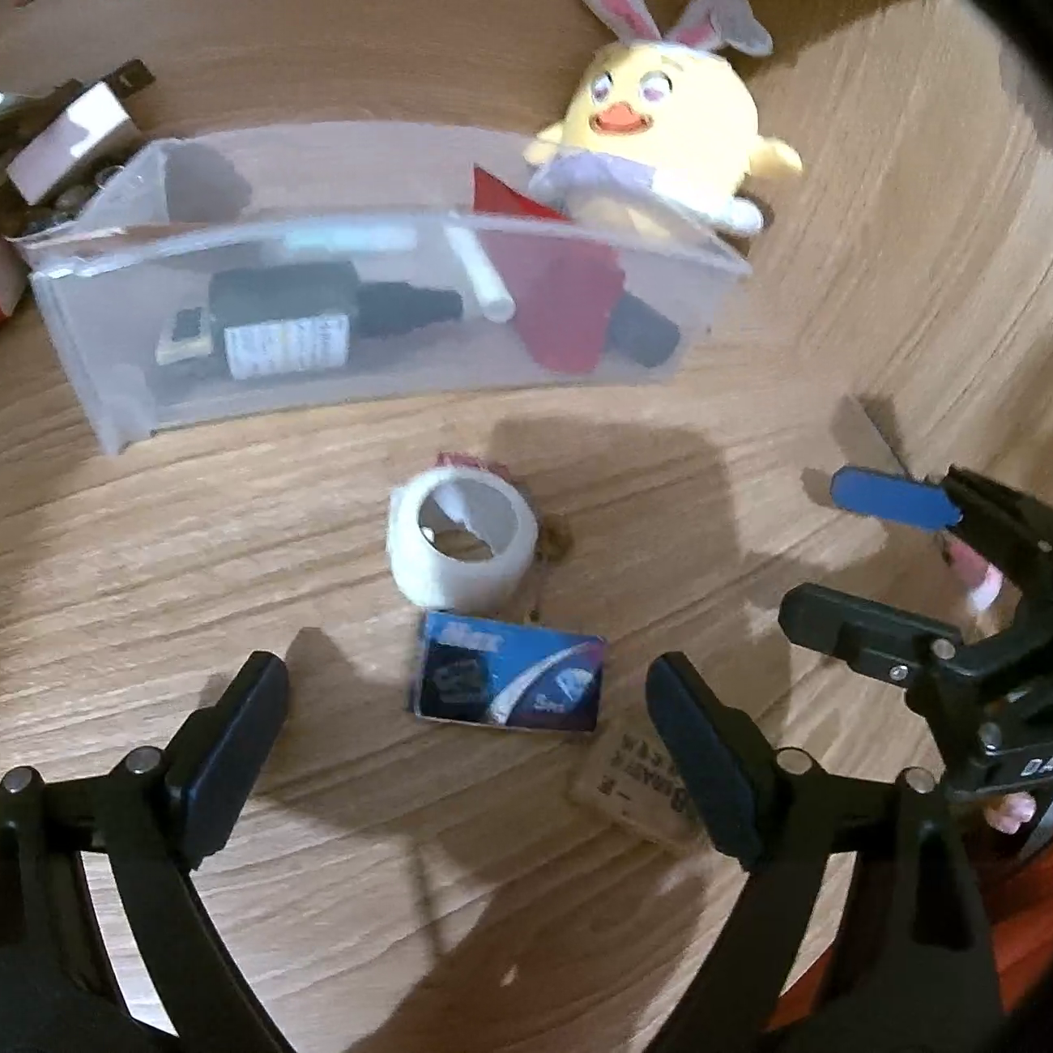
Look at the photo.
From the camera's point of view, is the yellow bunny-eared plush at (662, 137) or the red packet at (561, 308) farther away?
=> the yellow bunny-eared plush
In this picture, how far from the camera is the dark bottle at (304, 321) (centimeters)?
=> 14.1 cm
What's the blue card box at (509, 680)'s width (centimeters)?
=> 2.6 cm
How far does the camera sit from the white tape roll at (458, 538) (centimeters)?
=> 15.5 cm
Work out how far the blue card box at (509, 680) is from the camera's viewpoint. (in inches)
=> 4.6 in
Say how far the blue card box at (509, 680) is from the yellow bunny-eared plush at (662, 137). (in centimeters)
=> 32.6 cm
